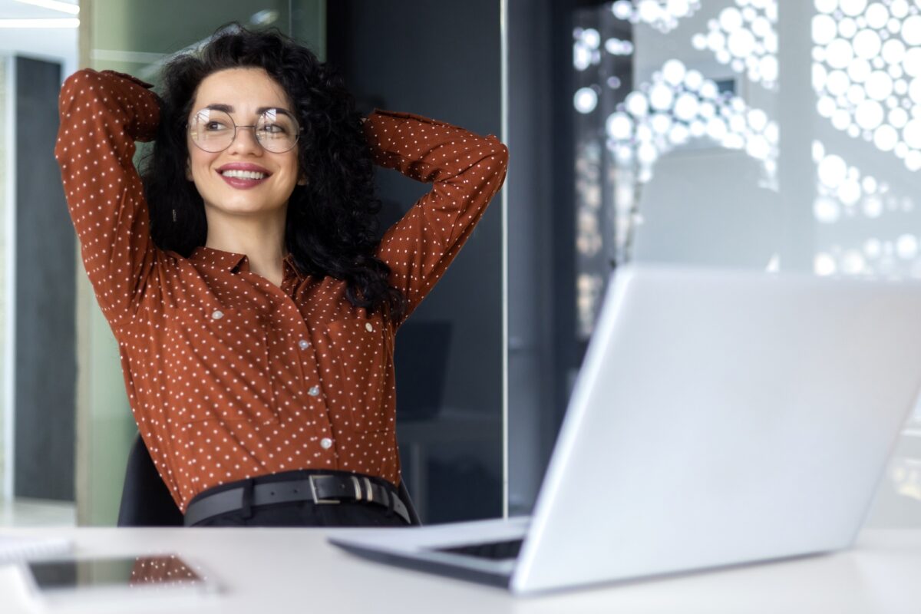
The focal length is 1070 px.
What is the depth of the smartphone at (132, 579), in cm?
80.0
